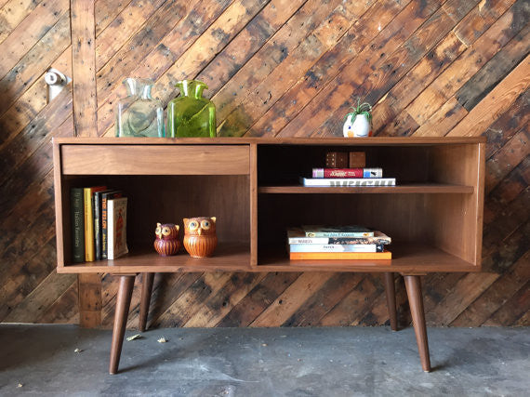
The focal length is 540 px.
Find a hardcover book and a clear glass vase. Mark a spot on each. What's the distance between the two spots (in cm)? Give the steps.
Hardcover book: at (303, 239), depth ≈ 171.2 cm
Clear glass vase: at (139, 112), depth ≈ 175.1 cm
Difference in the image plane ≈ 67.0 cm
Depth difference = 175.1 - 171.2 = 3.9 cm
Distance = sqrt(difference in the image plane^2 + depth difference^2) = sqrt(67.0^2 + 3.9^2) = 67.1 cm
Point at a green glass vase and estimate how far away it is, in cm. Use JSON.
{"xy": [191, 112], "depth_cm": 175.1}
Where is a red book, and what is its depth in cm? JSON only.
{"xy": [347, 173], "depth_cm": 167.7}
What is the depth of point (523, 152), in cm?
194.4
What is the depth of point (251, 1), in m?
1.909
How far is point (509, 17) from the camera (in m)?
1.914
